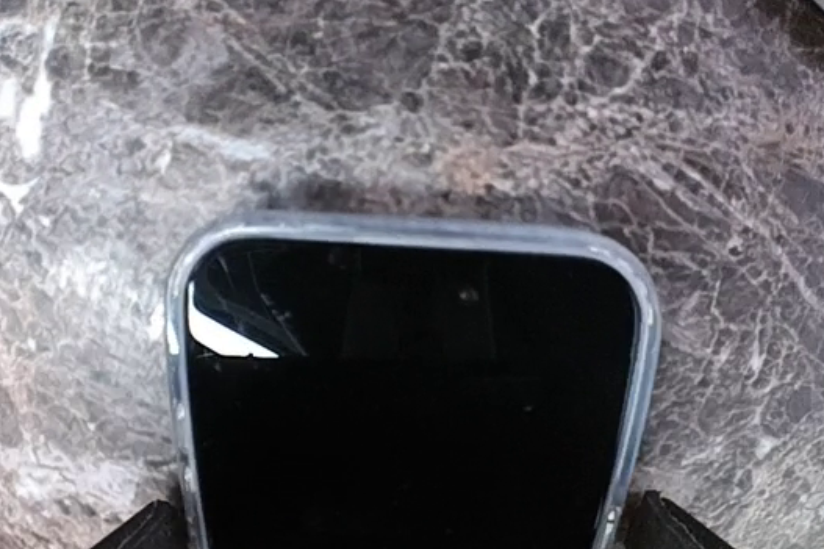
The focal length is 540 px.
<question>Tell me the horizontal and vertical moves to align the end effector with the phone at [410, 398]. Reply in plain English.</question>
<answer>Move 0.0 centimeters right and 3.5 centimeters up.</answer>
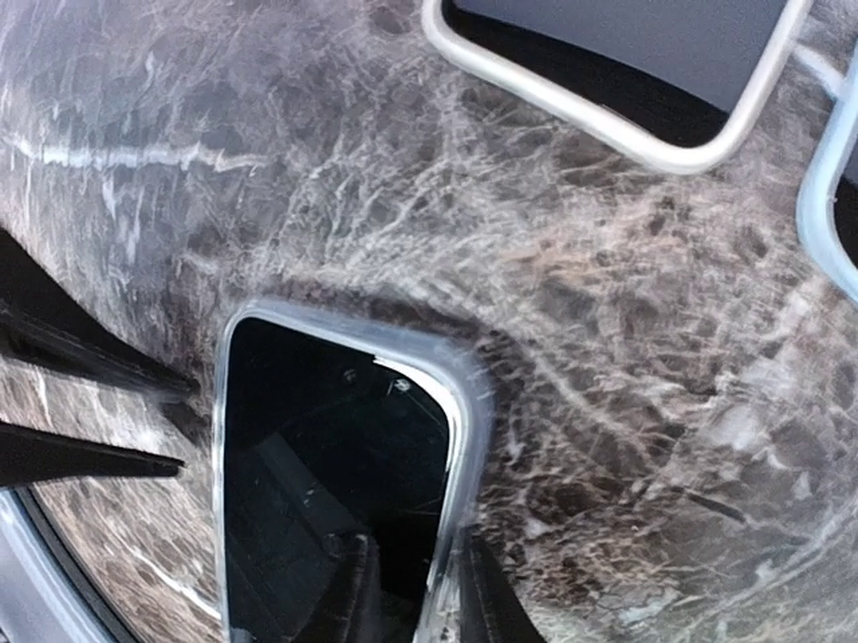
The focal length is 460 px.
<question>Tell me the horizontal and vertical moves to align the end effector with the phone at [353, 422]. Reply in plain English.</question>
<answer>Move 1.5 centimeters left and 2.0 centimeters up.</answer>
